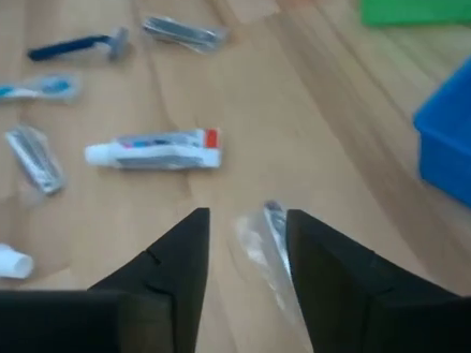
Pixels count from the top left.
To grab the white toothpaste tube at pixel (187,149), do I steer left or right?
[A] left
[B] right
[A] left

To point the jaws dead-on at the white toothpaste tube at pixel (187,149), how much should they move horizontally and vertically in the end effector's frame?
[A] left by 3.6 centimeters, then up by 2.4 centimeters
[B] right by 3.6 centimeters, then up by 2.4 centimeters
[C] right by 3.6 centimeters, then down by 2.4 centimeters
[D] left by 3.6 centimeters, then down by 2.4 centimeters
[D] left by 3.6 centimeters, then down by 2.4 centimeters

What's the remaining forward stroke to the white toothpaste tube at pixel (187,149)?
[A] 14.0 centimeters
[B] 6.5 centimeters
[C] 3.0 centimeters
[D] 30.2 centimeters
[A] 14.0 centimeters

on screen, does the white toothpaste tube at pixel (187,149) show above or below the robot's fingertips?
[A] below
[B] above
[B] above

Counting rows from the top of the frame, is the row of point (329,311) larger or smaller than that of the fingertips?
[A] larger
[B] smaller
[A] larger

